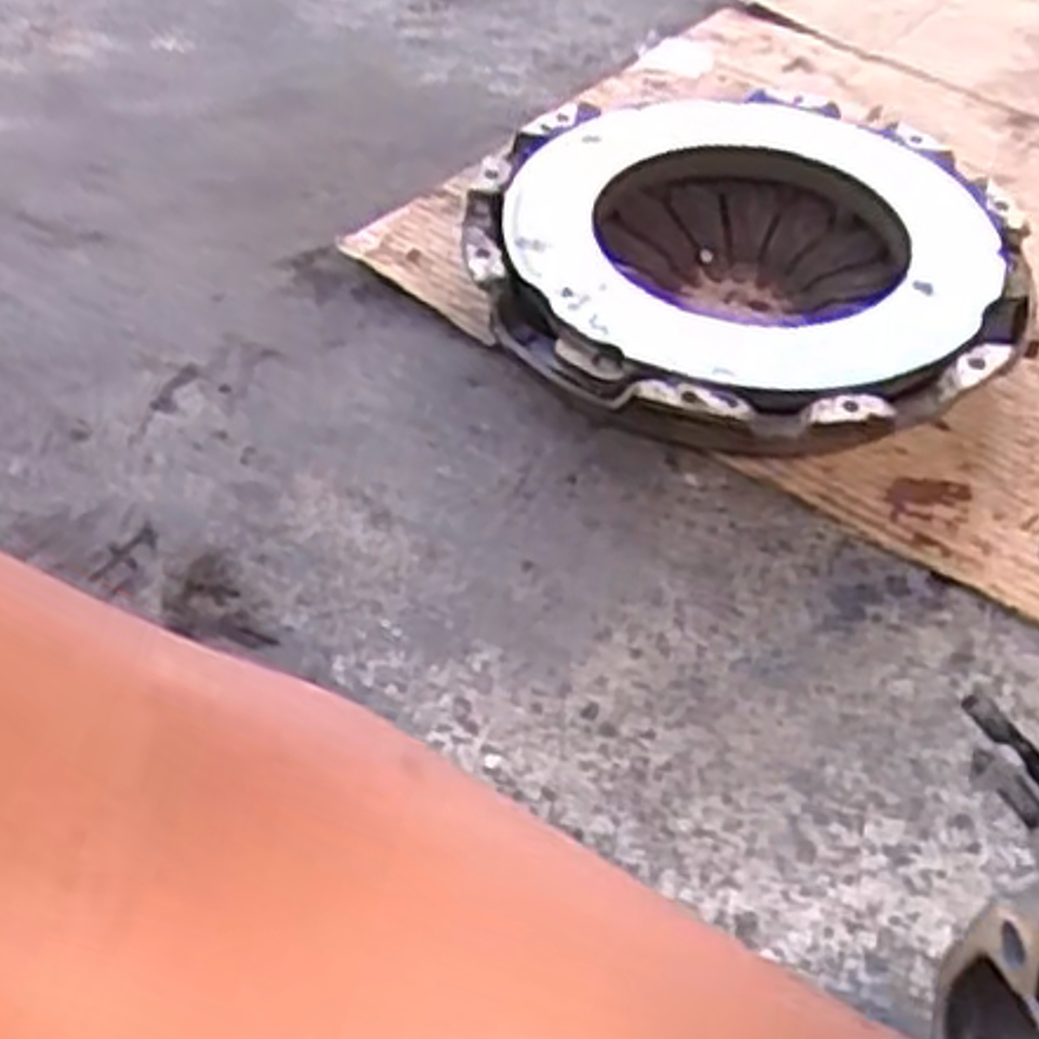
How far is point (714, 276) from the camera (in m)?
0.77
